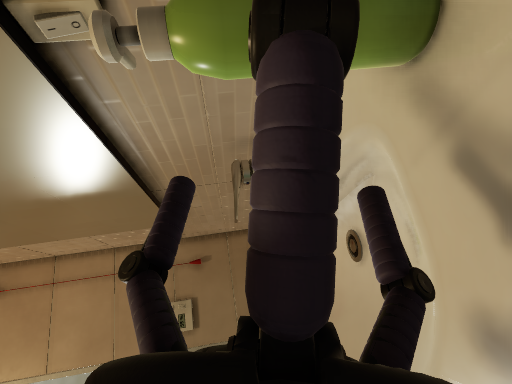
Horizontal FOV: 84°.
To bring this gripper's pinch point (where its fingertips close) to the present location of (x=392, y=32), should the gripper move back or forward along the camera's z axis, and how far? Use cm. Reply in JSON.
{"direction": "forward", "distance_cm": 2.8}

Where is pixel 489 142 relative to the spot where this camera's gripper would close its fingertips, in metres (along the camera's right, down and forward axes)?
(0.103, -0.003, 0.009)

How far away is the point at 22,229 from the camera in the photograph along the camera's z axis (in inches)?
31.92

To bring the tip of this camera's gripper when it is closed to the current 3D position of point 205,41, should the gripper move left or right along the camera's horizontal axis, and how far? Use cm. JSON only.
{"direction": "left", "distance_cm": 3.7}

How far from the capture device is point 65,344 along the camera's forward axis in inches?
44.99

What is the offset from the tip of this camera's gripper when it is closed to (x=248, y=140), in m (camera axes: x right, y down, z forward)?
(-0.026, -0.085, 0.455)

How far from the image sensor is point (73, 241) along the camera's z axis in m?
1.084

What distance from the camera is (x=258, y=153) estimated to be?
0.042m

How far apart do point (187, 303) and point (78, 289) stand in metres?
0.471

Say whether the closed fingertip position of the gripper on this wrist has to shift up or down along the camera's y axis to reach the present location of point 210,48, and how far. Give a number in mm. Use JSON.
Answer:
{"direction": "up", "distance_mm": 54}

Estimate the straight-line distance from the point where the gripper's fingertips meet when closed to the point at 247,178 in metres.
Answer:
0.420

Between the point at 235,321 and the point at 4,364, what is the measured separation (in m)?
0.904

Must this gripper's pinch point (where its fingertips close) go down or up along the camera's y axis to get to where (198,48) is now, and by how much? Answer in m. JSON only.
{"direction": "up", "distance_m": 0.055}

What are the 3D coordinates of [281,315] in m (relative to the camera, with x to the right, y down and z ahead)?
(0.003, 0.017, 0.039)

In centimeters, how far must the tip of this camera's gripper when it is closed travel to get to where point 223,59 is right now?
6.2

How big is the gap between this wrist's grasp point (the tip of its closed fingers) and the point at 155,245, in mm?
69

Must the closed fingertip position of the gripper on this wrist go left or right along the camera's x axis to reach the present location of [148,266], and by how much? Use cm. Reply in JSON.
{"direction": "left", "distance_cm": 5.5}

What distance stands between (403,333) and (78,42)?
40.1 centimetres

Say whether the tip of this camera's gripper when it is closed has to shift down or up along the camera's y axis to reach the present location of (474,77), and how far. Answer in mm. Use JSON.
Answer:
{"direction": "up", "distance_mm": 36}

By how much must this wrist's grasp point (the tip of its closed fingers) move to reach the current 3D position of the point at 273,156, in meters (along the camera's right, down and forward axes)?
(-0.008, 0.016, -0.089)
